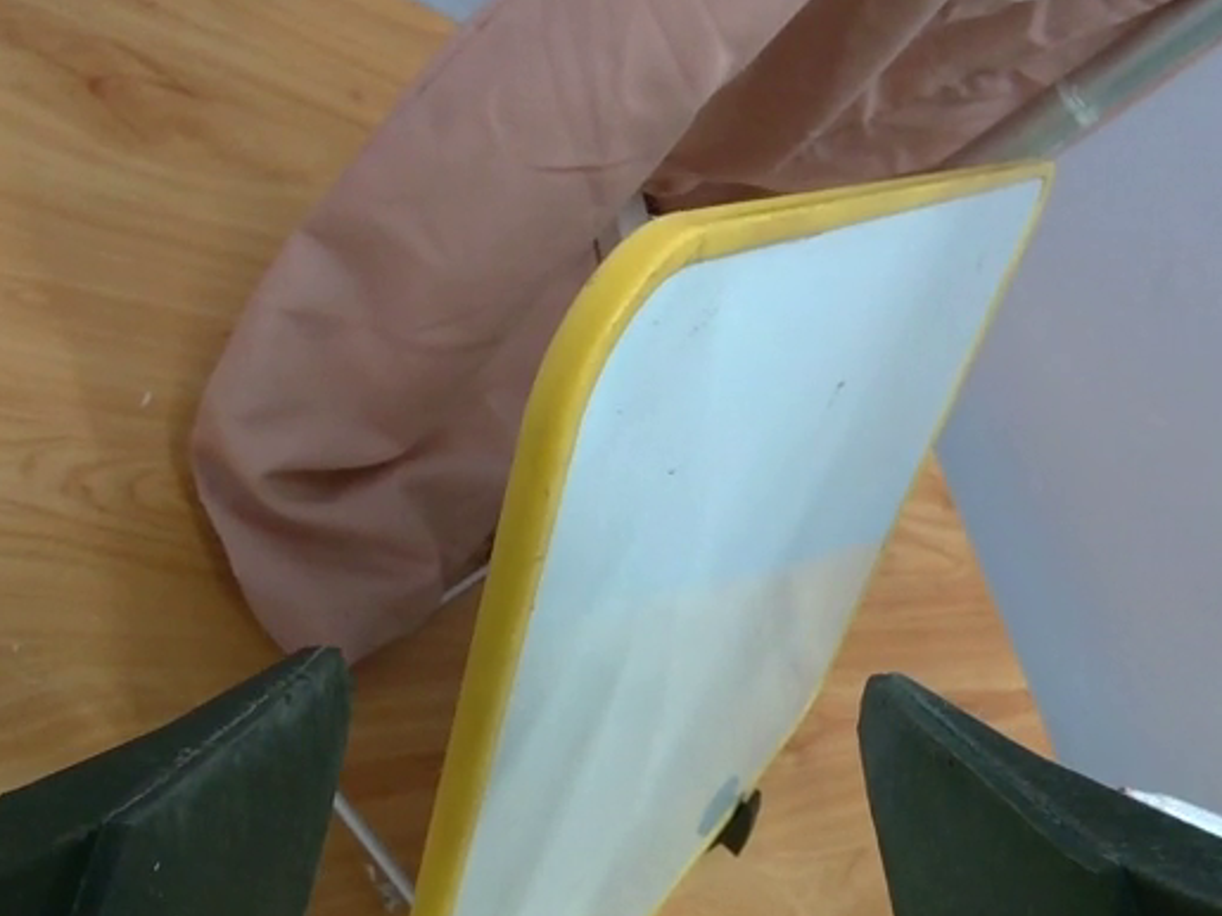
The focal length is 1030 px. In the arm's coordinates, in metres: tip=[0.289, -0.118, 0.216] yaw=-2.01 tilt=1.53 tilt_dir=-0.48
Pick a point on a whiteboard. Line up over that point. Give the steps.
Whiteboard: pixel (765, 347)
Where the gripper would land: (530, 719)
Offset right in the image ≈ 0.016 m
Offset up in the image ≈ 0.065 m
Image right, in the arm's axes = (cos(yaw), sin(yaw)) = (cos(-2.01), sin(-2.01)) = (-0.425, -0.905)
Image up, in the arm's axes = (-sin(yaw), cos(yaw)) = (0.905, -0.425)
Move = offset right × image right + offset up × image up = 0.016 × (-0.425, -0.905) + 0.065 × (0.905, -0.425) = (0.052, -0.042) m
New position = tip + move = (0.289, -0.118) + (0.052, -0.042) = (0.341, -0.160) m
Length of the move = √(0.052² + (-0.042)²) = 0.067 m
Lined up to begin with (within 0.02 m)? 0.067 ≥ 0.02, so no
